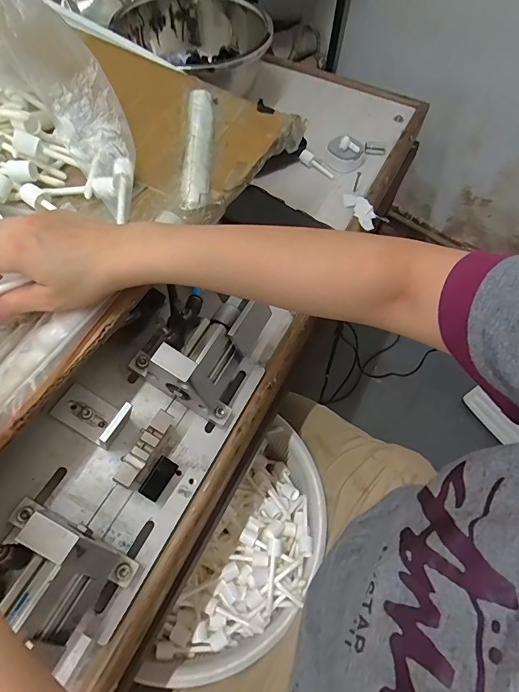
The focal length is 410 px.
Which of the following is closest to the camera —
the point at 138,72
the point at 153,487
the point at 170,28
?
the point at 153,487

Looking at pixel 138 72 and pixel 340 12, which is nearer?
pixel 138 72

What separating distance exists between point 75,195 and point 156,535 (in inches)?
12.89

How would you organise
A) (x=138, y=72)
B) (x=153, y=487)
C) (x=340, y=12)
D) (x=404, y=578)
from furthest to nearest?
(x=340, y=12), (x=138, y=72), (x=153, y=487), (x=404, y=578)

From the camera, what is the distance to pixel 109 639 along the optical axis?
0.328m

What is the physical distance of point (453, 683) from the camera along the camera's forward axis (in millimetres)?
204

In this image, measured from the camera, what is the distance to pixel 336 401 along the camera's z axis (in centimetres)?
100.7

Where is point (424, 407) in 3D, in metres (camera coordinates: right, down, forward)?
(0.372, 0.139, 0.918)

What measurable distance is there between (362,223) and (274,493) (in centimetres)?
40.9

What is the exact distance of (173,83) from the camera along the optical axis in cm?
48.0

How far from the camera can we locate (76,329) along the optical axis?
1.014ft

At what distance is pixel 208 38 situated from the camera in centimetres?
74.6

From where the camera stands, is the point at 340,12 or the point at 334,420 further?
the point at 340,12

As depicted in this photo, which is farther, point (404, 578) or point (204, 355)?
point (204, 355)

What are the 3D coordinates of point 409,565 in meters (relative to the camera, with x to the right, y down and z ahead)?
(0.093, 0.136, 0.251)

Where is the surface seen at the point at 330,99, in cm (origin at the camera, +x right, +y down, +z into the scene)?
(14.2, -49.4, 81.7)

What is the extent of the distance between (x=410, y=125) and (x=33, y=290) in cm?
70.6

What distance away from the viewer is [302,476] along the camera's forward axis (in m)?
0.592

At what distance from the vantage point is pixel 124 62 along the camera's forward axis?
498 millimetres

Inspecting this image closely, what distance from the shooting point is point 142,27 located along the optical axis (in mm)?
656

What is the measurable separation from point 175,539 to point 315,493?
25.5 centimetres

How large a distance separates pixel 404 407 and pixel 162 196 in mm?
750

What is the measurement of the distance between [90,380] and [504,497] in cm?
34.4
